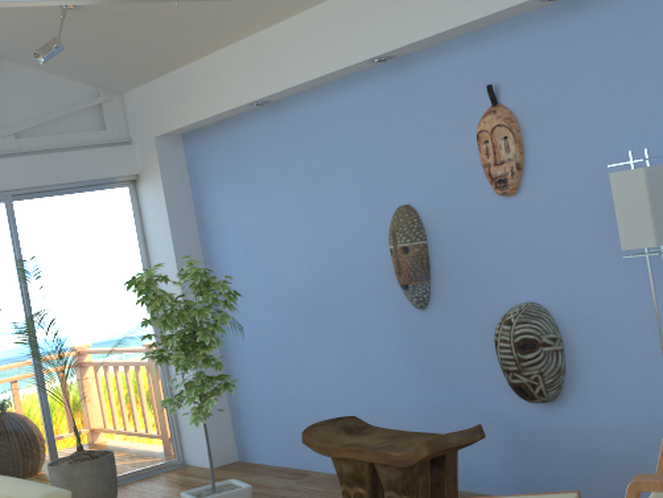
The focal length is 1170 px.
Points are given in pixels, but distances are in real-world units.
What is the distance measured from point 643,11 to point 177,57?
333 cm

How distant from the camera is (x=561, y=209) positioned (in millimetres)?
5032

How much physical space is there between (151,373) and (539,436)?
3.41 metres

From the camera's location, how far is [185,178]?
778 centimetres

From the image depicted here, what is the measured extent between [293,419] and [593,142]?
306cm

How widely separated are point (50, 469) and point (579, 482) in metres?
3.07

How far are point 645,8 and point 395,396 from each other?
2608 millimetres

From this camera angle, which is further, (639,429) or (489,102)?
(489,102)

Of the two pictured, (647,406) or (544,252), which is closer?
(647,406)

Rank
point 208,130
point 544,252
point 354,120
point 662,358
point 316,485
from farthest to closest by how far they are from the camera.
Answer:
1. point 208,130
2. point 316,485
3. point 354,120
4. point 544,252
5. point 662,358

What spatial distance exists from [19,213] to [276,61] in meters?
2.25

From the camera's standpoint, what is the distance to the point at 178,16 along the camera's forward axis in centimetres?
639

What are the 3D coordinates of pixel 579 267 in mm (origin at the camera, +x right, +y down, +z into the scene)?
(1066, 80, 5000)

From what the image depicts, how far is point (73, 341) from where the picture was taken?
7.71 m

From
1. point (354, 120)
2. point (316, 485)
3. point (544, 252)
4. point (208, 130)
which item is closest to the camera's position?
point (544, 252)

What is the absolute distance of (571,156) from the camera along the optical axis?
4.94 meters

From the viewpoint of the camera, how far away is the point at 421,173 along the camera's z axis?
19.0 feet

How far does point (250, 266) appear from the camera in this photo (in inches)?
288

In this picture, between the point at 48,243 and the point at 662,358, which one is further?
the point at 48,243

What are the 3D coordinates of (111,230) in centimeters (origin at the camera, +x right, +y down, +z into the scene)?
(-147, -12, 793)

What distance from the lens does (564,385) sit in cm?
518

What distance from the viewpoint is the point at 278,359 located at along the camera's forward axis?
7211mm

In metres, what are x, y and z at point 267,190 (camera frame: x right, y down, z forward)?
(-0.38, -0.35, 7.01)
